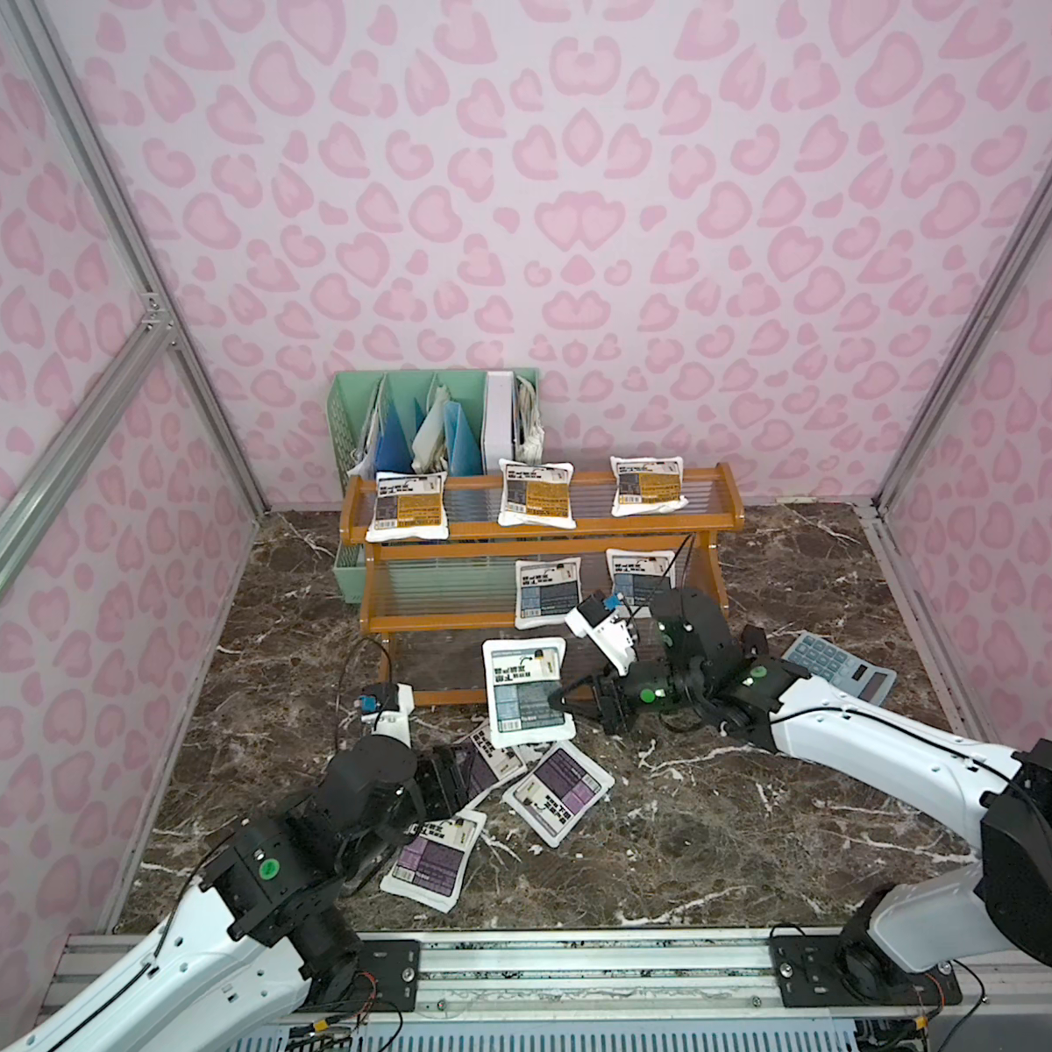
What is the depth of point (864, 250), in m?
0.92
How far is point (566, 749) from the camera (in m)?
0.92
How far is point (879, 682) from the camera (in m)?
0.95
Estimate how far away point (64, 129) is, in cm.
76.6
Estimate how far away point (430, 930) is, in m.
0.79
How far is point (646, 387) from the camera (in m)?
1.09
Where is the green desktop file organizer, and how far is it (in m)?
(456, 422), 0.991 m
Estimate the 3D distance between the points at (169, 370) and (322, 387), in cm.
22.1
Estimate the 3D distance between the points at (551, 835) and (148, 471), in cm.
76.9
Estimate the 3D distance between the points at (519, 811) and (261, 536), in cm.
69.7
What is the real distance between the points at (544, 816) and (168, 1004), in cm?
48.3
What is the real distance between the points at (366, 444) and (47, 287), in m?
0.40
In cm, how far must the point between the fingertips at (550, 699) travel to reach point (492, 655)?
8.5
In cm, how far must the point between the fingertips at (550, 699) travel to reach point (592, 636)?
10.5
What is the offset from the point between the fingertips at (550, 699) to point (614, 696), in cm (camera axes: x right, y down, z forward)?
6.6, -2.0, -8.1
